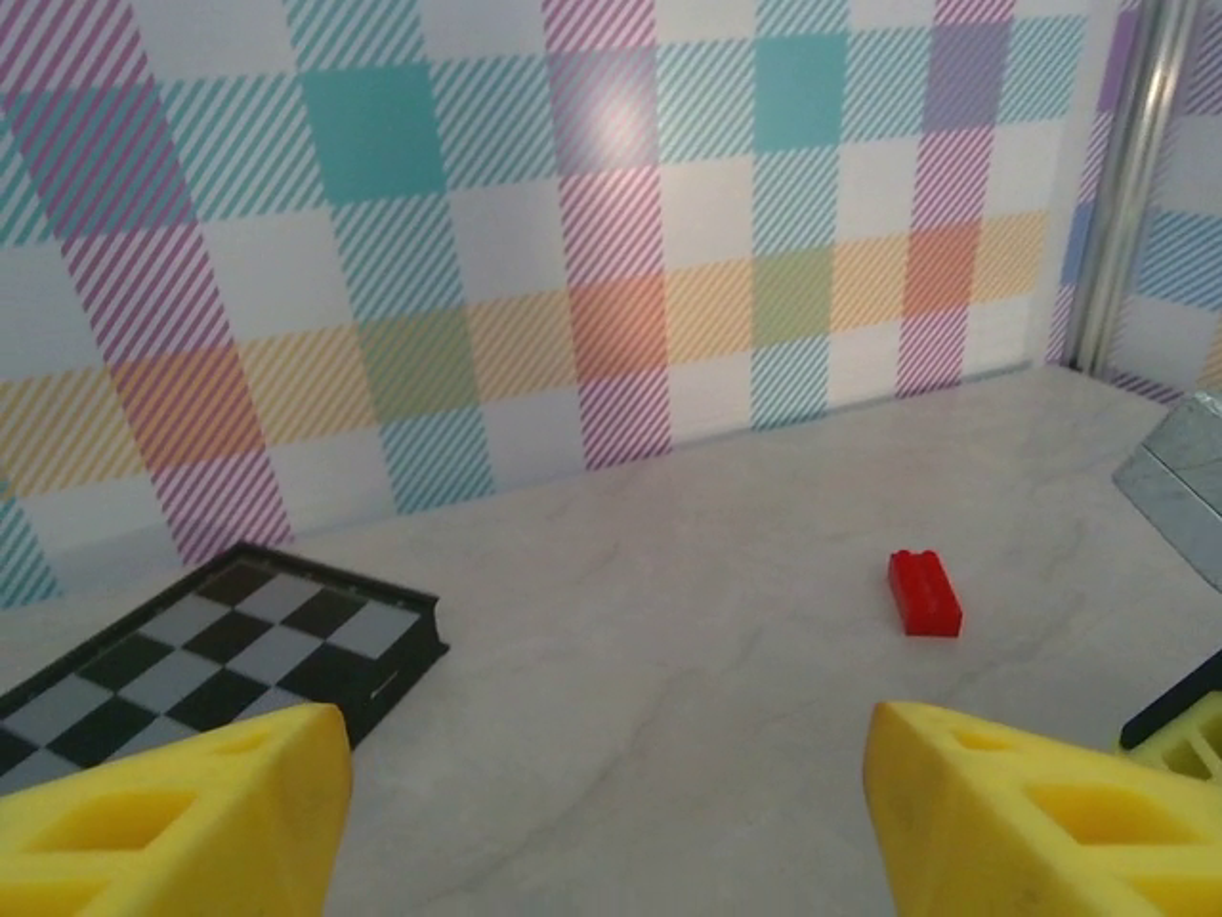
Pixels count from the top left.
Straight-line distance, the small red toy block at (930, 612) to the chequerboard at (264, 631): 40.6 cm.
The real-world width of the small red toy block is close to 3.5 cm.
From where the picture was taken, the chequerboard at (264, 631) is about 45.0 cm away.
